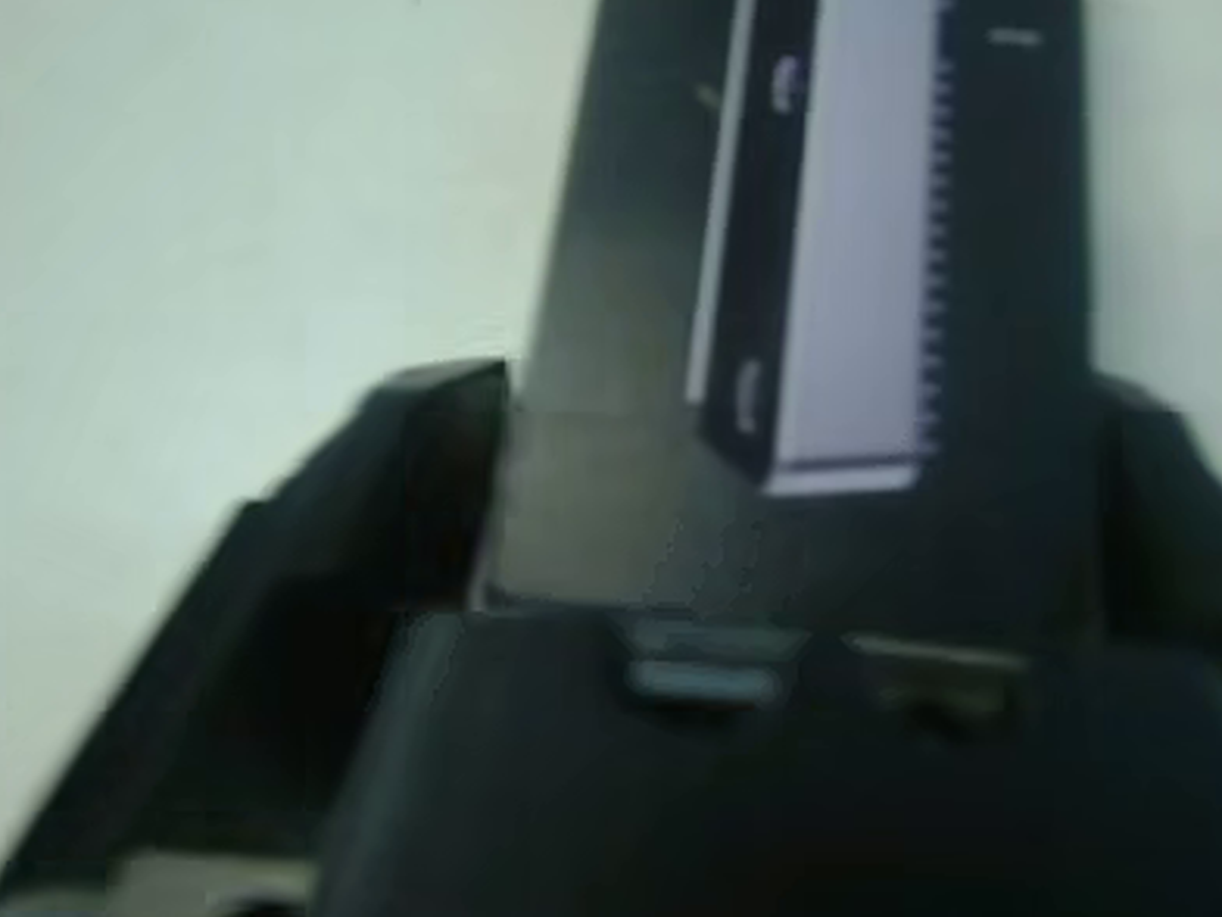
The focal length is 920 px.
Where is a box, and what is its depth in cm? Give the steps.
Pixel: (799, 413)
Opposite edges: (571, 160), (1084, 202)
Size in the image = √((1084 - 571)² + (202 - 160)²) = 515 px
Physical size ≈ 5.5 cm
Depth = focal length · physical size / size in the image = 920 · 5.5 / 515 = 9.8 cm
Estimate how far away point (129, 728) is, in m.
0.064
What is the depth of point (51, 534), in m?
0.125
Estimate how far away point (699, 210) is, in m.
0.098
